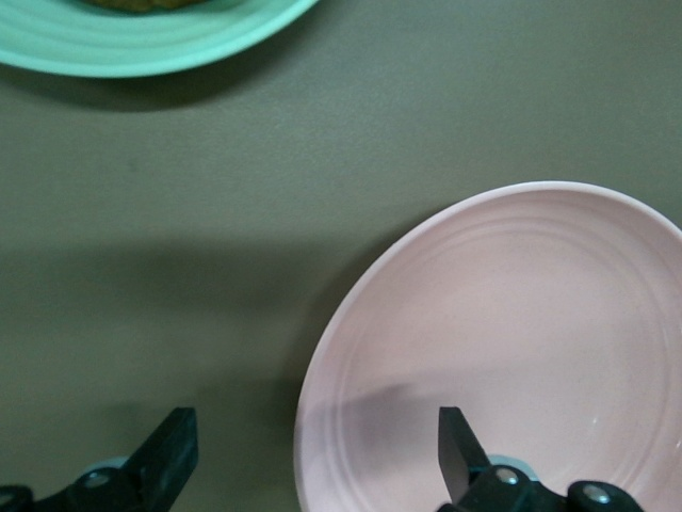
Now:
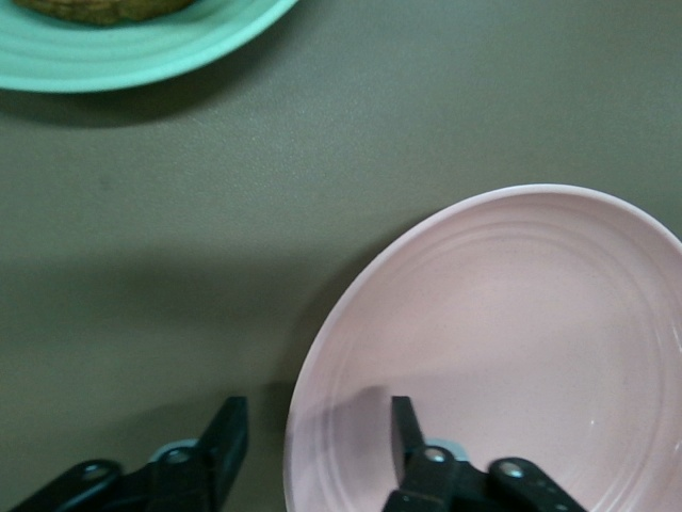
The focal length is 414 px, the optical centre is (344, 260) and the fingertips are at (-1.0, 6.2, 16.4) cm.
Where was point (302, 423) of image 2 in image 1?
[311, 414]
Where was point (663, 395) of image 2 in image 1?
[667, 394]
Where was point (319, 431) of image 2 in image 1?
[328, 423]
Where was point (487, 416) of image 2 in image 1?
[492, 410]
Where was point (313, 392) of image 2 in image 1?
[323, 381]
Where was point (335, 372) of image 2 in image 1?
[345, 361]
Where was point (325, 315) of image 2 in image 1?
[339, 301]
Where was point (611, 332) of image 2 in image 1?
[618, 330]
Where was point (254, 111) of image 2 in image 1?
[277, 100]
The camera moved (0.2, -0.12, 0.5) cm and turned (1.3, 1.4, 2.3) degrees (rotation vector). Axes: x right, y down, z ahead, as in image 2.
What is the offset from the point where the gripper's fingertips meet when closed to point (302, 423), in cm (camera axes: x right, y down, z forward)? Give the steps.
In image 1: (311, 414)
Lens distortion: small
With the camera's turn undone = (311, 414) rotated by (-1.3, -1.4, -2.3) degrees = (307, 427)
Parallax in x = 307 − 302 = 5 px, too small to triangulate
Depth ≈ 14.6 cm
Right of the camera = (x − centre x) × depth ÷ focal length = (302 − 344) × 14.6 ÷ 414 = -1.5 cm
Down from the camera = (y − centre y) × depth ÷ focal length = (423 − 260) × 14.6 ÷ 414 = 5.7 cm
From the fingertips = (right, down, depth) − fingertips = (-1.5, 5.7, 14.6) − (-1.0, 6.2, 16.4) = (-0.5, -0.5, -1.8) cm
Between the fingers? yes
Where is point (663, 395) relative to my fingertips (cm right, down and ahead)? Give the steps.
In image 1: (667, 394)
Lens distortion: small
With the camera's turn undone = (667, 394) rotated by (-1.3, -1.4, -2.3) degrees = (658, 389)
Parallax in y = 389 − 395 = -6 px, too small to triangulate
Depth ≈ 19.4 cm
Right of the camera ≈ 15.1 cm
Down from the camera ≈ 6.4 cm
From the fingertips = (right, down, depth) − fingertips = (15.1, 6.4, 19.4) − (-1.0, 6.2, 16.4) = (16.1, 0.2, 3.0) cm
Between the fingers? no
